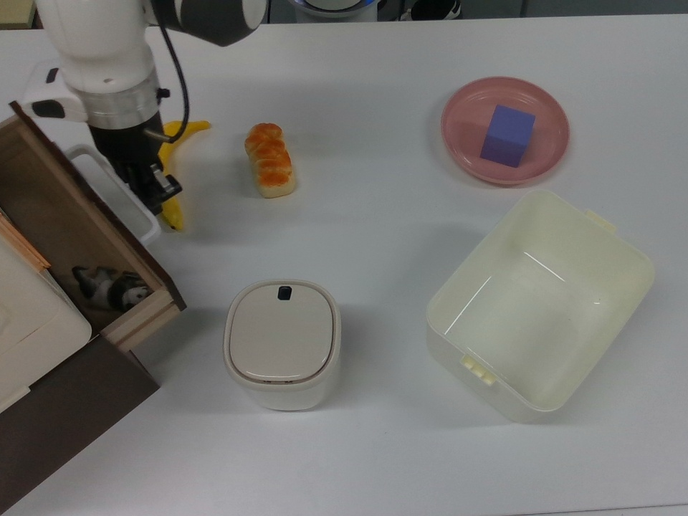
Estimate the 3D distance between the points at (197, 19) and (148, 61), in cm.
6.4
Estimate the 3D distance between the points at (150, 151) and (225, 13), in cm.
18.2
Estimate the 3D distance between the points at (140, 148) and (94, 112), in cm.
6.6
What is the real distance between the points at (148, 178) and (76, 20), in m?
0.214
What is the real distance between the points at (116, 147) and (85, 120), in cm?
4.5
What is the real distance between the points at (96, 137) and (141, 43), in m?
0.131
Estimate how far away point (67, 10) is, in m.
0.530
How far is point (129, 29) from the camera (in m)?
0.569
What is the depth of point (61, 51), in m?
0.568
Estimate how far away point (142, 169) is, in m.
0.711
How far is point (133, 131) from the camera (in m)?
0.661
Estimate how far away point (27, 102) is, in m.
0.622
